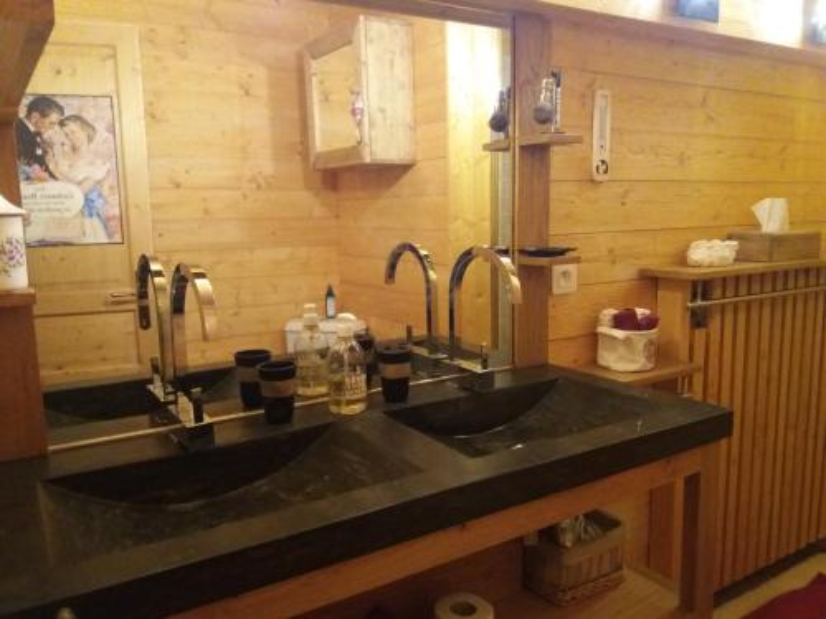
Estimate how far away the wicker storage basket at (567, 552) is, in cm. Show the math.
Edges: (522, 559), (624, 559)
Real size: about 26.6 cm
Size in pixels = 624 - 522 = 102 px
Focal length: about 680 px
Depth = focal length * real size / size in pixels = 680 * 26.6 / 102 = 177.3 cm
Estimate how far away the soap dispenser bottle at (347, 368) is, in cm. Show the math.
Edges: (344, 321), (348, 415)
Real size: about 20.3 cm
Size in pixels = sqrt((348 - 344)^2 + (415 - 321)^2) = 94 px
Depth = focal length * real size / size in pixels = 680 * 20.3 / 94 = 146.9 cm
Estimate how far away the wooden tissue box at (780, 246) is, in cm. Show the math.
Edges: (727, 238), (821, 238)
Real size: about 31.0 cm
Size in pixels = 821 - 727 = 94 px
Depth = focal length * real size / size in pixels = 680 * 31.0 / 94 = 224.3 cm
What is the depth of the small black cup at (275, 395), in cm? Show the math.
Edges: (277, 359), (277, 424)
Real size: about 13.2 cm
Size in pixels = 424 - 359 = 65 px
Depth = focal length * real size / size in pixels = 680 * 13.2 / 65 = 138.1 cm
